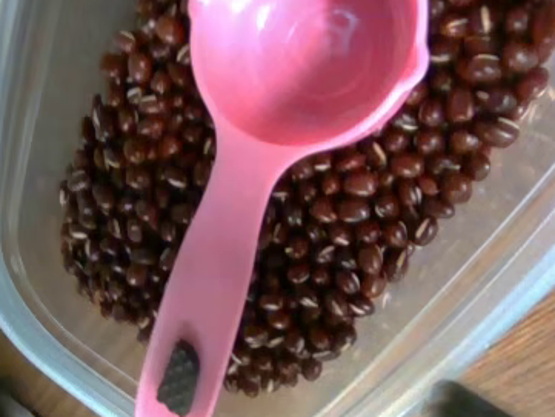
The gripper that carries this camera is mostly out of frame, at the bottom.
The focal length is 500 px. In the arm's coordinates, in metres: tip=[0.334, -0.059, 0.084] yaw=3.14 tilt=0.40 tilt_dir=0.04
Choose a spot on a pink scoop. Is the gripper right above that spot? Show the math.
Pink scoop: at (309, 11)
Going straight down, the gripper lands at: (294, 286)
Error right in the picture ≈ -0.002 m
Error up in the picture ≈ 0.067 m
Picture right, in the arm's axes = (cos(yaw), sin(yaw)) = (cos(3.14), sin(3.14)) = (-1.000, 0.002)
Picture up, in the arm's axes = (-sin(yaw), cos(yaw)) = (-0.002, -1.000)
Move = error right * picture right + error up * picture up = -0.002 * (-1.000, 0.002) + 0.067 * (-0.002, -1.000) = (0.002, -0.067) m
Target = tip + move = (0.334, -0.059) + (0.002, -0.067) = (0.336, -0.126) m
Distance to move = sqrt(0.002^2 + (-0.067)^2) = 0.067 m
Lined up (within 0.02 m)? 0.067 >= 0.02, so no
